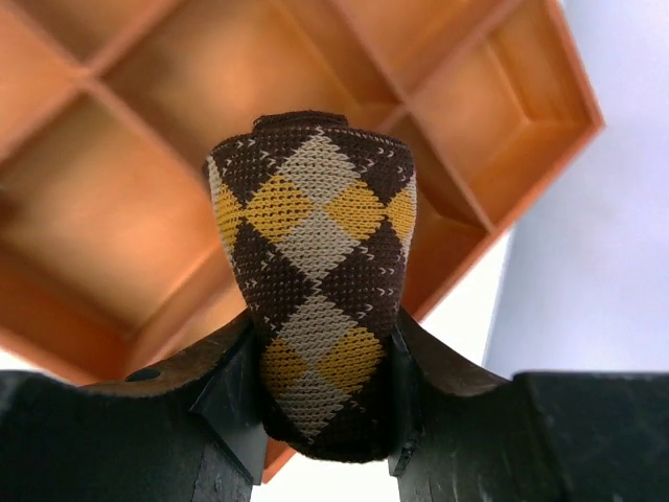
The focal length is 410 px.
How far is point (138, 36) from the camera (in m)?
0.138
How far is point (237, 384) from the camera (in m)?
0.085
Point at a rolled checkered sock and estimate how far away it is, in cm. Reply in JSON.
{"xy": [315, 241], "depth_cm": 9.2}
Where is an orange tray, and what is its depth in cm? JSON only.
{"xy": [116, 200], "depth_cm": 18.0}
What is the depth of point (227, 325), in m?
0.109
